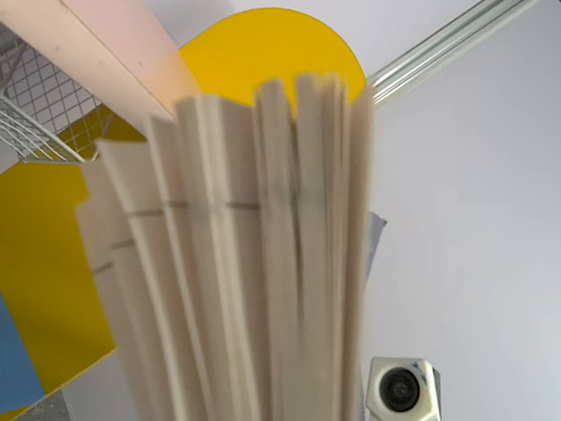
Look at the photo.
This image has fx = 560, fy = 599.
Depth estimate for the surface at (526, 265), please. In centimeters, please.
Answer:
79.9 cm.
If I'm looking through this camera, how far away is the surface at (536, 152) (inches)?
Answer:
33.1 in.
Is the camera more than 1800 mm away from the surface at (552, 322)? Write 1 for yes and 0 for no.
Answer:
0
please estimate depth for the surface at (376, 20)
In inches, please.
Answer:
30.6 in.
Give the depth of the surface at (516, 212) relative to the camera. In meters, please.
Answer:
0.822 m.
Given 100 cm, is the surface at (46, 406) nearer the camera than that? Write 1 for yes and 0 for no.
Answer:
1
